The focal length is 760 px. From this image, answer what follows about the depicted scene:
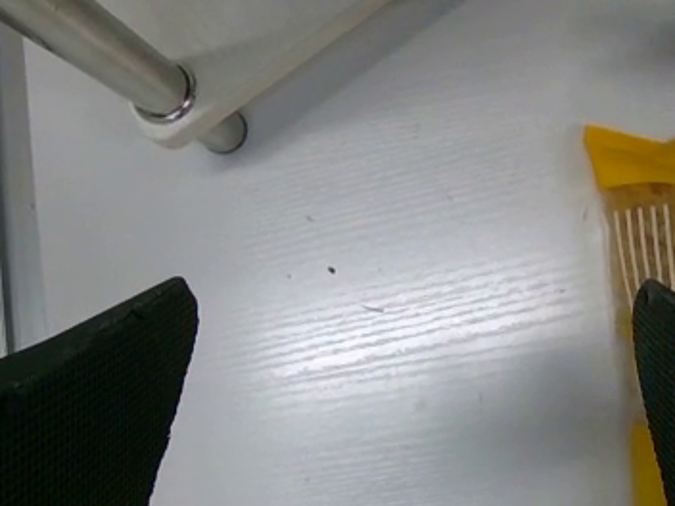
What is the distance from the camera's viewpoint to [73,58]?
0.281 meters

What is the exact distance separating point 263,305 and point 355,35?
0.502 feet

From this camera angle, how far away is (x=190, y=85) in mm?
347

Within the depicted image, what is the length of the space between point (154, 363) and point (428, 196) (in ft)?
0.879

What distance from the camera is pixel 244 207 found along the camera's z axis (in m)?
0.410

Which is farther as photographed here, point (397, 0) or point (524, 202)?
point (397, 0)

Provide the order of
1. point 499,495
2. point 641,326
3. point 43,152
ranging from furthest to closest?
point 43,152
point 499,495
point 641,326

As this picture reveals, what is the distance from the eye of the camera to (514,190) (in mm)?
374

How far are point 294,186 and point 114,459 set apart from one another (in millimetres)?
293

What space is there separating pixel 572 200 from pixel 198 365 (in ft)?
0.687

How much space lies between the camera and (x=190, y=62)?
0.350 m

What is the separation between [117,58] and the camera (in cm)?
29.6

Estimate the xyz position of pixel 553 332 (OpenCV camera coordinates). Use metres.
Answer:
(0.105, 0.039, 0.361)

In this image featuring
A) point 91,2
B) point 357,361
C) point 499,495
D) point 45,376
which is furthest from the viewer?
point 357,361

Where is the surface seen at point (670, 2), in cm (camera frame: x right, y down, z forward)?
(17.3, -13.0, 36.6)

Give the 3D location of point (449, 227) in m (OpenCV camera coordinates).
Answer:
(0.058, -0.013, 0.380)

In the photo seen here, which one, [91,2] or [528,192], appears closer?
[91,2]

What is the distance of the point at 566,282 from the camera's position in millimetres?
362

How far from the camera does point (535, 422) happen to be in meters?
0.358

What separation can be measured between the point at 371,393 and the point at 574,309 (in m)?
0.109

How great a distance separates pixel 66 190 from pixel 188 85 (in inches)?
5.10

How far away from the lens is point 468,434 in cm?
36.5

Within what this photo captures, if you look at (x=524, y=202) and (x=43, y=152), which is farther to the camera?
(x=43, y=152)
